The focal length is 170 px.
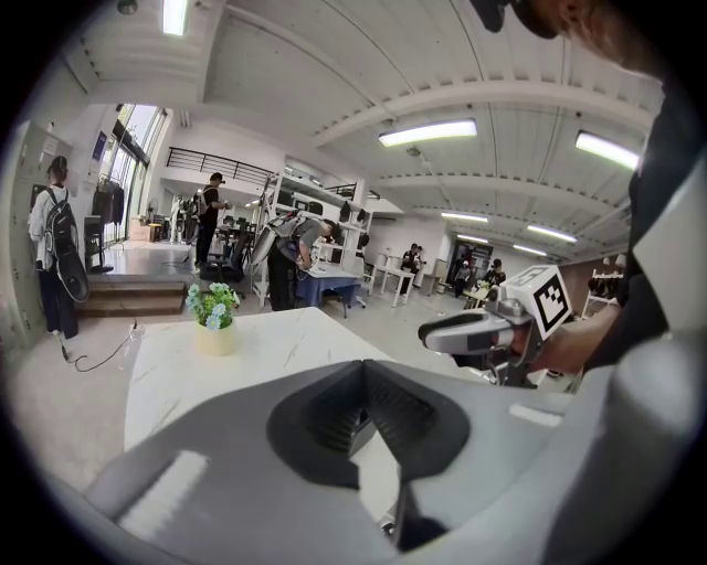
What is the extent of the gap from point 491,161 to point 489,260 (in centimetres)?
425.5

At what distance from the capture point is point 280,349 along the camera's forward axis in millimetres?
463

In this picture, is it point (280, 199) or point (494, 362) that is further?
point (280, 199)

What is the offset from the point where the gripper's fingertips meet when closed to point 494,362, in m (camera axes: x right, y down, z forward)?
(0.179, 0.057, 0.061)

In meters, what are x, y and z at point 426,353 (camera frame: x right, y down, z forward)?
(0.930, 0.944, 1.945)

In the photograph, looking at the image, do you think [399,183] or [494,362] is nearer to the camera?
[494,362]

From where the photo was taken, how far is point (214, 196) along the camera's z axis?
2095 millimetres

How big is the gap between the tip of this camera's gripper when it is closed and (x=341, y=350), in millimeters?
463

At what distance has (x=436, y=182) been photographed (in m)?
2.88

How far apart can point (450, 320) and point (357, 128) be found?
2.66 metres

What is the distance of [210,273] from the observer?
169.6cm

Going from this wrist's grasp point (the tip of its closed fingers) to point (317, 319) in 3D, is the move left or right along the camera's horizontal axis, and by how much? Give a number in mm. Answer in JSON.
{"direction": "left", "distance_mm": 171}

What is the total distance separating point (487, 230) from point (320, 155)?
5660 millimetres

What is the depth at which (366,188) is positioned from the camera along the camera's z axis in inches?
141.82

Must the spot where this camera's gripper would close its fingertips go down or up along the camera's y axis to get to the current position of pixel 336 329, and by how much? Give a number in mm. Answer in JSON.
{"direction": "down", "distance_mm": 147}

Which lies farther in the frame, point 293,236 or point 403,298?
point 403,298

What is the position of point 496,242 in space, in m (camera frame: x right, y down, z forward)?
(5.007, -1.364, 4.755)

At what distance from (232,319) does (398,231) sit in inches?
220.65

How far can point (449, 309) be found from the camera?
4.15 metres

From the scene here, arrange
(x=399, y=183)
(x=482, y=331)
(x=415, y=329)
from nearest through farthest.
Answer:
(x=482, y=331)
(x=415, y=329)
(x=399, y=183)

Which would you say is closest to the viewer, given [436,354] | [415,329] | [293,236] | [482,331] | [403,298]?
[482,331]

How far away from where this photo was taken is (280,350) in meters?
0.46

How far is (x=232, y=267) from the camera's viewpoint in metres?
1.98

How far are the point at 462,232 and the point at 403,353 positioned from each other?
5316mm

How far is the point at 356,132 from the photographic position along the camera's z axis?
2.12m

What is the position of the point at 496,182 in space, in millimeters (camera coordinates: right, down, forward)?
(2465, -1712, 2114)

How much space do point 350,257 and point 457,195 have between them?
3.06m
